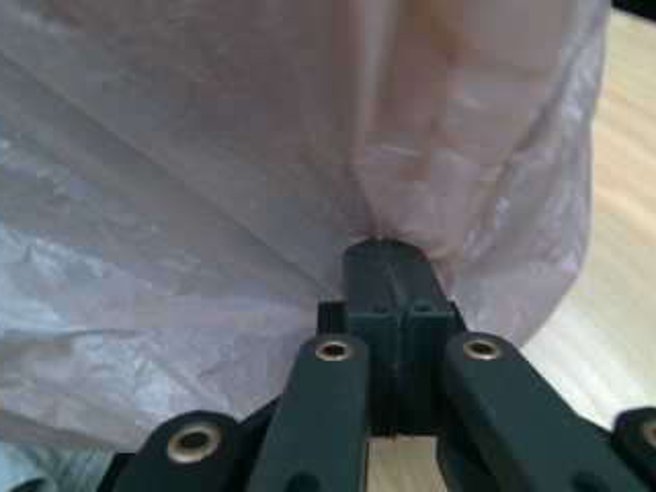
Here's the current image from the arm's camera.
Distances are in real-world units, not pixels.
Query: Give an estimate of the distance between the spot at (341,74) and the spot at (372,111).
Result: 0.013 m
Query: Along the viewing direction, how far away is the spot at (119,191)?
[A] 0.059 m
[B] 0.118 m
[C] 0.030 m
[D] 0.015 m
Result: B
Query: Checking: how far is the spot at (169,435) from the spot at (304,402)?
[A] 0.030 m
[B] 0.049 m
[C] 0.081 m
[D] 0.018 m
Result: D
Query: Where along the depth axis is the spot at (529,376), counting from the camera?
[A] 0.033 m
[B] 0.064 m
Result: B
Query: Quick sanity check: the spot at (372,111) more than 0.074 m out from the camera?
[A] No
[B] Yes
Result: B
